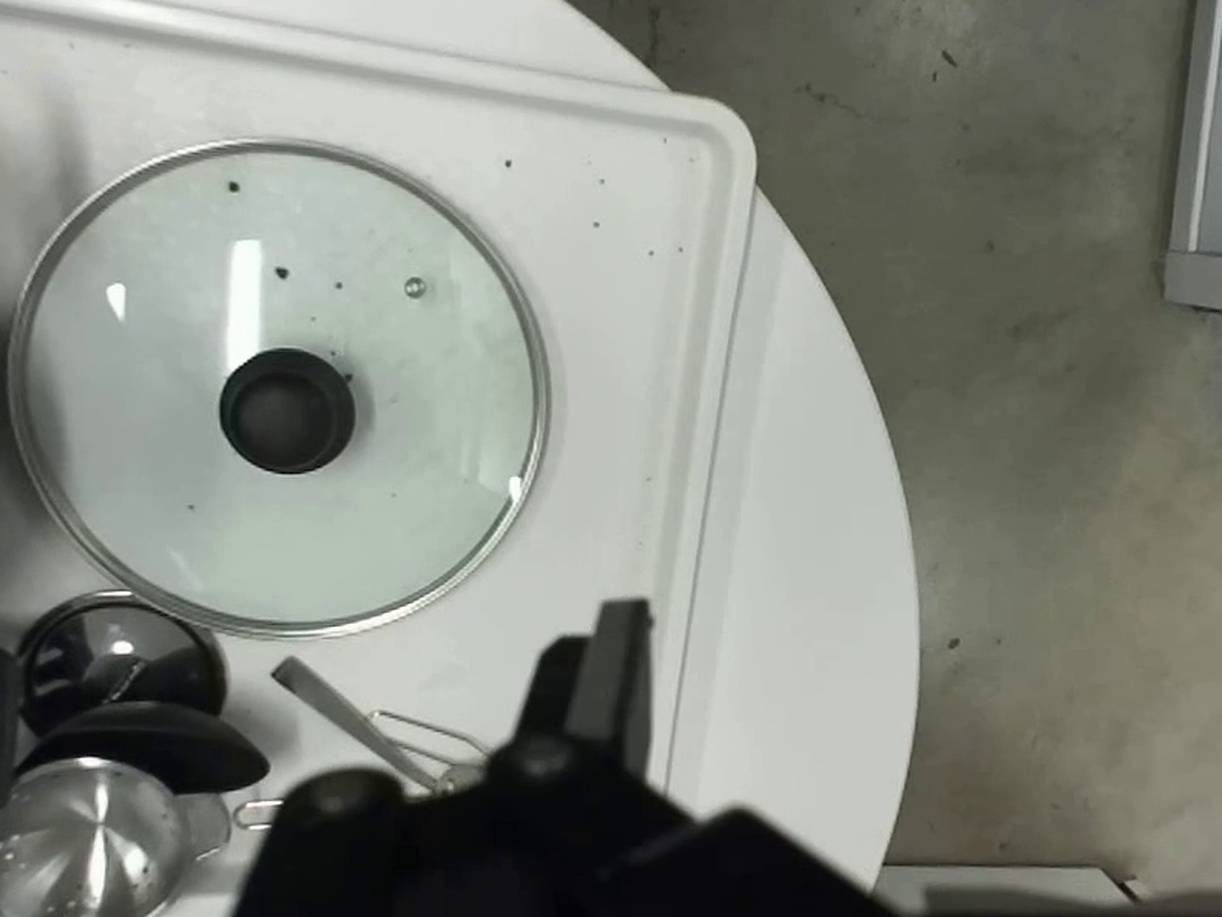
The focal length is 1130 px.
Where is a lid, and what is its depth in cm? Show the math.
Pixel: (278, 375)
Endpoints: (10, 389), (546, 389)
Size in pixels = 546 − 10 = 536 px
Real size ≈ 24.6 cm
Depth = focal length × real size / size in pixels = 1130 × 24.6 / 536 = 51.9 cm
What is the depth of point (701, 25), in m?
1.151
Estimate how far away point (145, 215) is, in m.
0.519
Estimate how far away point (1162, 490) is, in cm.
141.1
